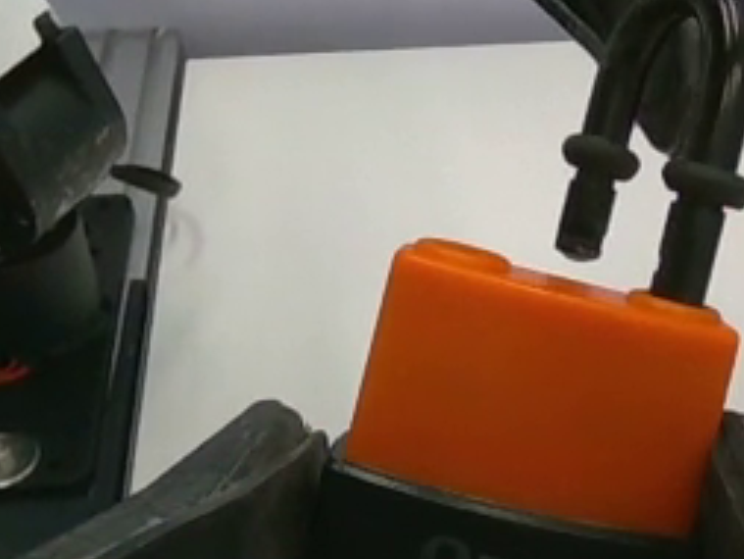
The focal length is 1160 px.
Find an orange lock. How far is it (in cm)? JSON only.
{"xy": [530, 392], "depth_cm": 13.0}
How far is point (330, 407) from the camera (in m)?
0.523
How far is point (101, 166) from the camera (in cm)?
48.4
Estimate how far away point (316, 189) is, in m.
0.647
